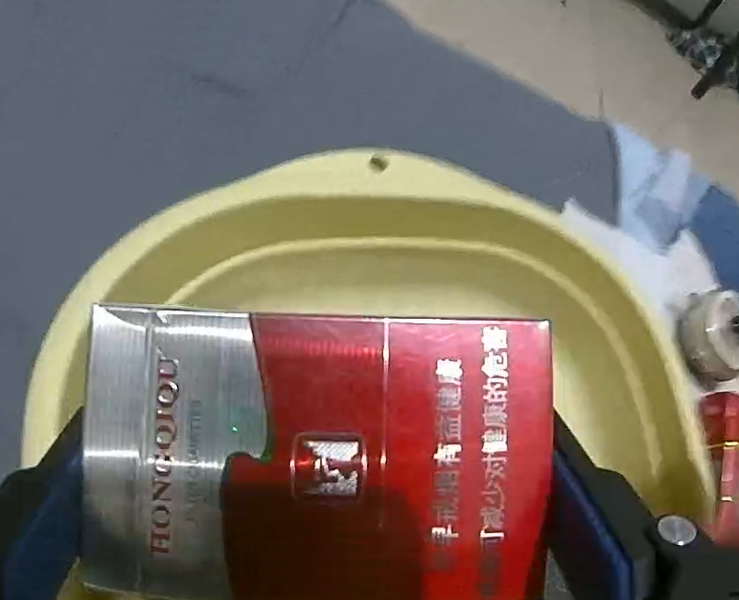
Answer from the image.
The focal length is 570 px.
Query: hey which is further back, the yellow basin at (154,246) or the red-and-silver cigarette pack at (319,457)
Result: the yellow basin
Query: Please give distance of the point at (332,262) from the metal tin at (720,336).
Result: 204 mm
Query: How far is it from the point at (414,43) over to the point at (115,345)?
Result: 276 mm
